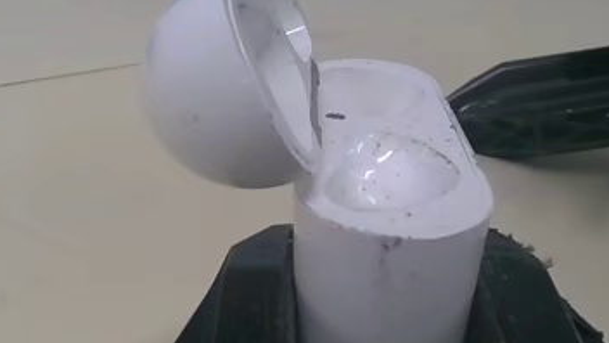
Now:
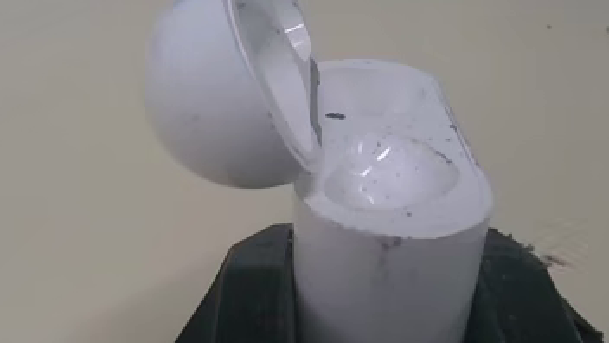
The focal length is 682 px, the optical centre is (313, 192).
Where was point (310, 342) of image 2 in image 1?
on the gripper
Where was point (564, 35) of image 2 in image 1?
out of view
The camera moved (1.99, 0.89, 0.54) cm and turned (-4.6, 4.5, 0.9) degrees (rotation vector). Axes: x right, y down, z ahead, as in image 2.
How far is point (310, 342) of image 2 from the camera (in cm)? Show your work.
In image 1: it moves with the camera, so can't triangulate
Depth ≈ 7.5 cm
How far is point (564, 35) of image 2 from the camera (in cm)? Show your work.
In image 1: out of view, so can't triangulate
Depth ≈ 32.0 cm
